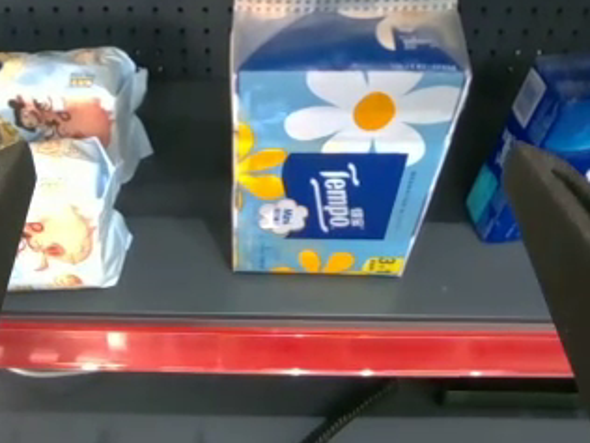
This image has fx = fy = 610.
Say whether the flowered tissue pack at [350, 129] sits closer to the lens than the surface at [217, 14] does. yes
